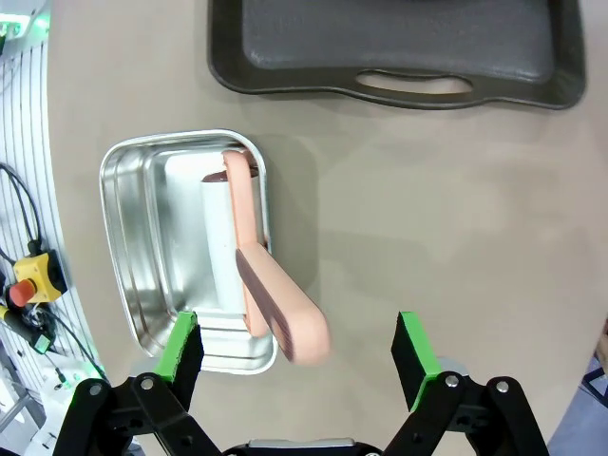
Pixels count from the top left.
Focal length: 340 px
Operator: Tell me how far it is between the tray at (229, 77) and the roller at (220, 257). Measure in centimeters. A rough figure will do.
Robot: They're about 13 centimeters apart.
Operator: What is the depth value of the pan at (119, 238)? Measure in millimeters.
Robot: Close to 242 millimeters.
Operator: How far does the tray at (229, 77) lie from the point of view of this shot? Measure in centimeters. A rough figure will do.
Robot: 22 centimeters or so.
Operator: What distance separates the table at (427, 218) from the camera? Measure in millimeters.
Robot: About 261 millimeters from the camera.
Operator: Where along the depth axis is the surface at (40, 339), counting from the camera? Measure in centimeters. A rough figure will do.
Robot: 50 centimeters from the camera.
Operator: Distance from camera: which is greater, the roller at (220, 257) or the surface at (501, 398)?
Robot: The roller at (220, 257) is further.
